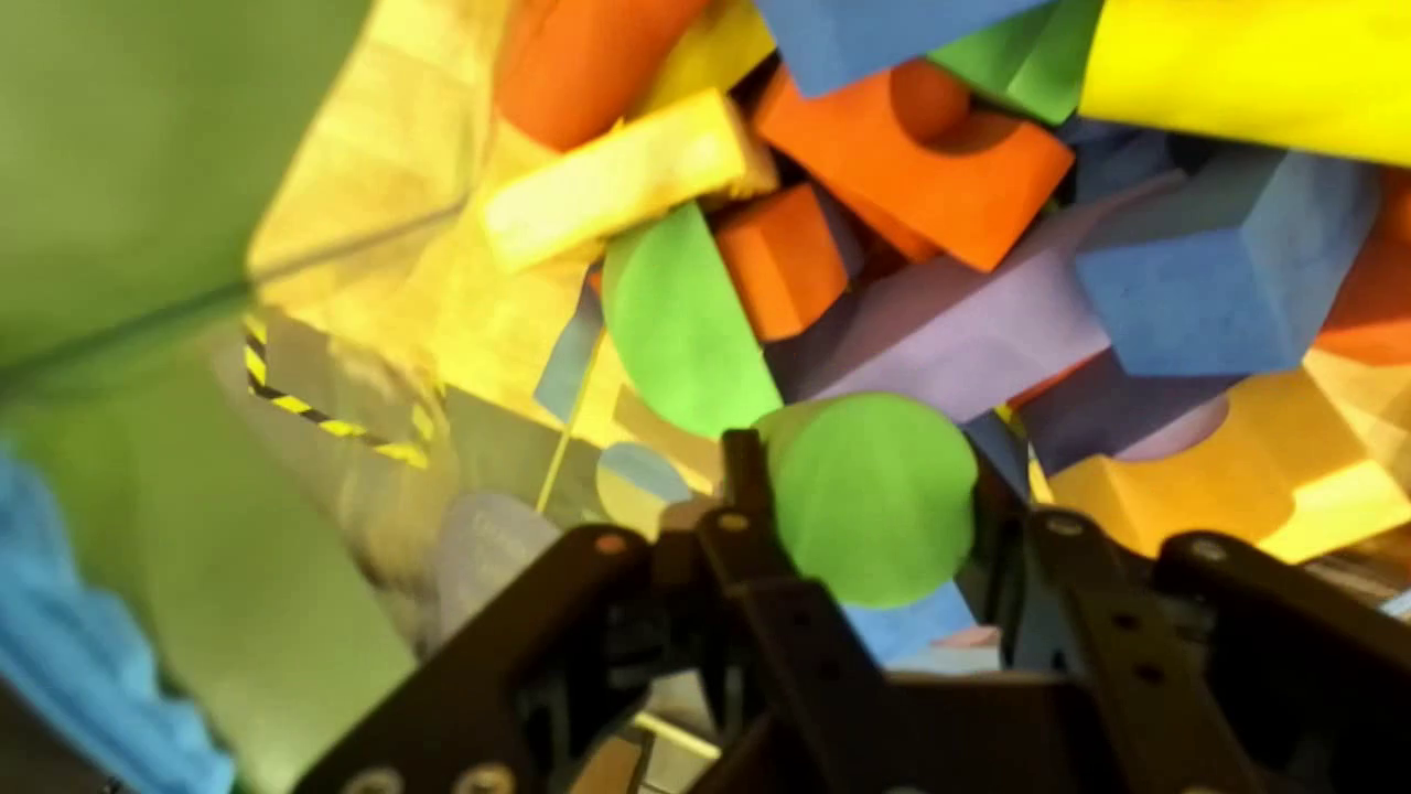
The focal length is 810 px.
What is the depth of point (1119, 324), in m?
0.197
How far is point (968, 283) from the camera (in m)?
0.222
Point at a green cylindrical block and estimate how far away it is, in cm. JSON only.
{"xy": [876, 508], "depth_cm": 14.1}
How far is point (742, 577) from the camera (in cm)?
10.9
